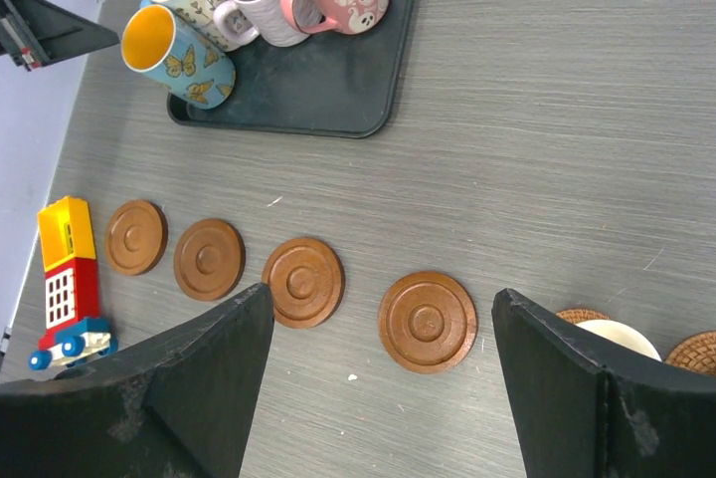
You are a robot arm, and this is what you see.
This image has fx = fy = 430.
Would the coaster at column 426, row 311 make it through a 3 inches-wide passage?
no
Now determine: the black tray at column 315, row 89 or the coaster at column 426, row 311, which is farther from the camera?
the black tray
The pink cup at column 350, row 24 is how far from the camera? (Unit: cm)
approx. 52.6 centimetres
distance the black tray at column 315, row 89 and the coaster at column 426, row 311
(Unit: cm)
approx. 32.0 centimetres
